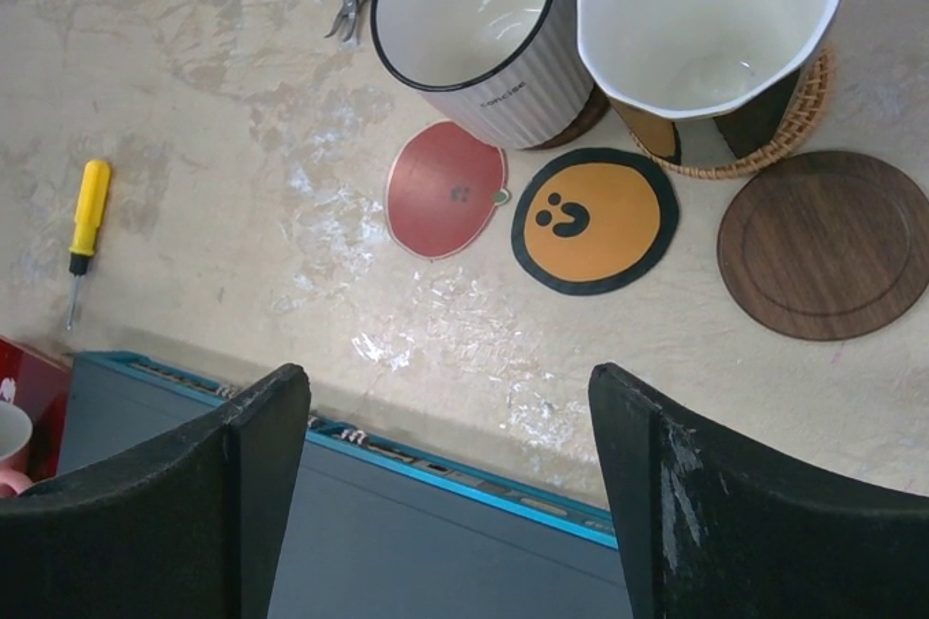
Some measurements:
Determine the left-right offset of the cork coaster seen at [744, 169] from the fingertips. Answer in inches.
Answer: 5.7in right
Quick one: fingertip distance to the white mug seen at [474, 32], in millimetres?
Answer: 216mm
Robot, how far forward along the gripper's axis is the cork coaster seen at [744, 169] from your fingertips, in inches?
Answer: 6.2in
